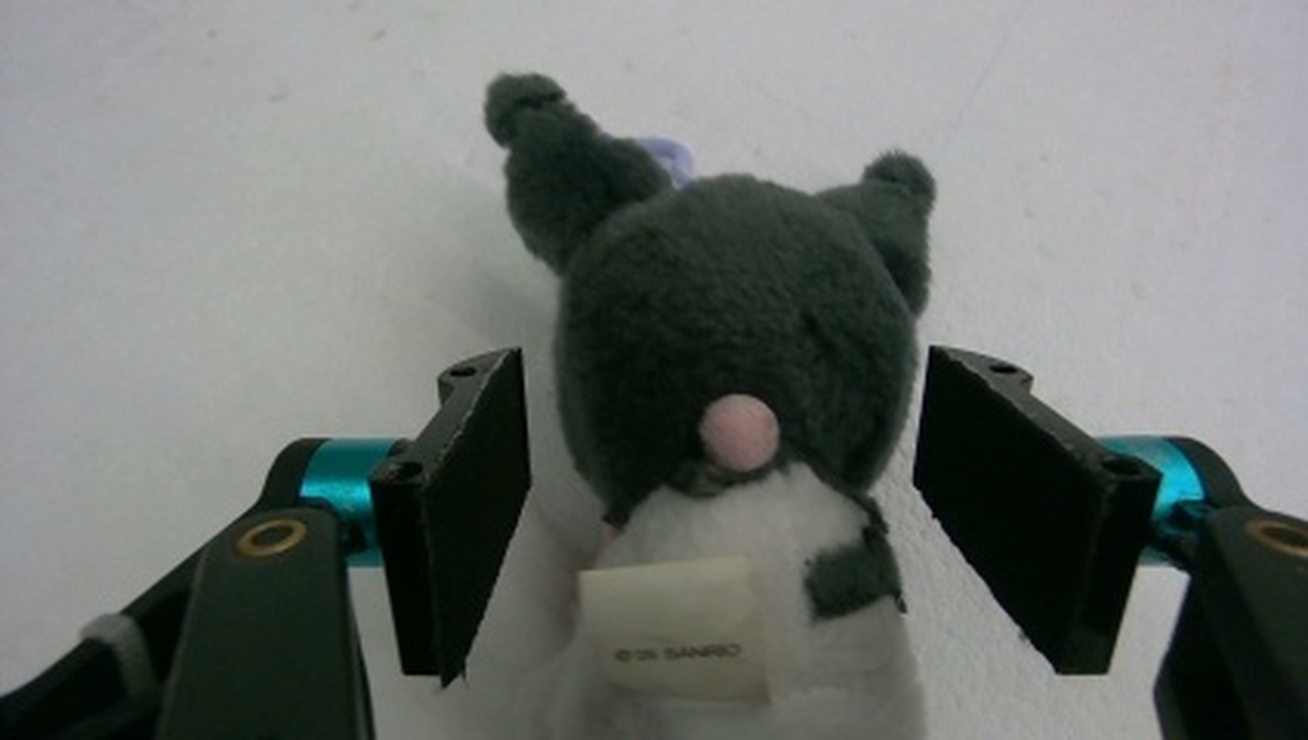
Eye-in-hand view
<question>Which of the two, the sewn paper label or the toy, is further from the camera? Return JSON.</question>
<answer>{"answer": "toy"}</answer>
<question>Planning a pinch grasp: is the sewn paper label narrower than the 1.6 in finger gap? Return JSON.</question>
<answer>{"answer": true}</answer>
